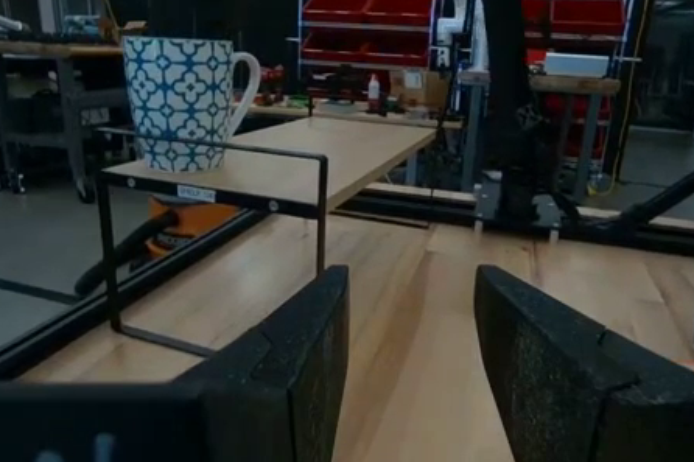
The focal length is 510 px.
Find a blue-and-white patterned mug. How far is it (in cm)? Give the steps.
Pixel: (179, 69)
Endpoints: (186, 169), (193, 39)
Apparent span = √((193 − 186)² + (169 − 39)²) = 130 px
Actual span ≈ 10.2 cm
Distance = focal length × actual span / apparent span = 510 × 10.2 / 130 = 40.0 cm
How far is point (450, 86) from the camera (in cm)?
234.2
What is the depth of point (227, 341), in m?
0.442
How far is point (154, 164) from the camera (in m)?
0.408
